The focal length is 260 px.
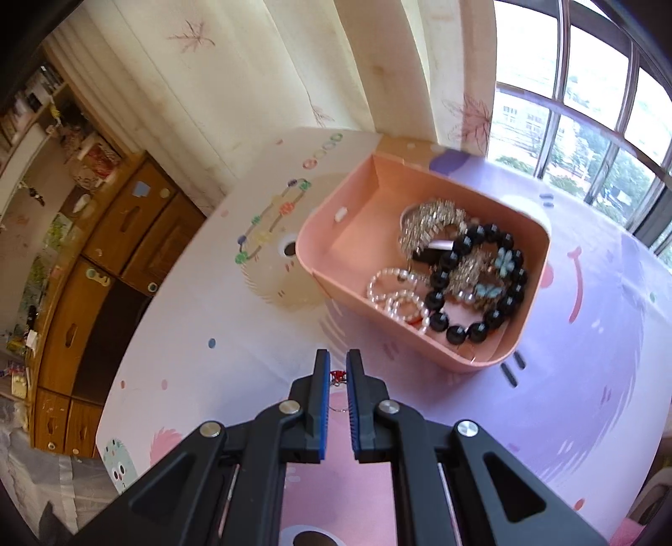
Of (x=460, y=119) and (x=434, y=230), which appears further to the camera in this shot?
(x=460, y=119)

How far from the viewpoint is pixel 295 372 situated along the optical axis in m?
0.20

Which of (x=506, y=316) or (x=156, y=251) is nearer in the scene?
(x=506, y=316)

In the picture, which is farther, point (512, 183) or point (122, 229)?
point (122, 229)

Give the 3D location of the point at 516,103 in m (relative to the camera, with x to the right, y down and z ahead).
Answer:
(0.278, -0.287, 0.242)

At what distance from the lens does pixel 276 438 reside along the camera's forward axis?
6.0 cm

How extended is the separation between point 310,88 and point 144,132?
46.1 cm

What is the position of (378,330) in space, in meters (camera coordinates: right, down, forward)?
(0.032, 0.032, 0.197)

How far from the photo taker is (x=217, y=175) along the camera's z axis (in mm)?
436

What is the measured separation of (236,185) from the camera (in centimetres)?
34.1

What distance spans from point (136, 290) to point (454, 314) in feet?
2.85

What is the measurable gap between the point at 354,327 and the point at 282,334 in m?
0.06

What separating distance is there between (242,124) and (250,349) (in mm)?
328

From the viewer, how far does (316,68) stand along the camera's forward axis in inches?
9.10

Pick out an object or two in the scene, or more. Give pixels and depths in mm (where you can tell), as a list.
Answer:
- black bead bracelet [475,286]
- pink box [424,269]: 193 mm
- wooden cabinet [105,269]
- window [588,105]

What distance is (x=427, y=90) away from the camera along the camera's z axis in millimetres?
202

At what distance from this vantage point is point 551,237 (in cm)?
18.2

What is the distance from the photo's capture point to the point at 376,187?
0.803 feet
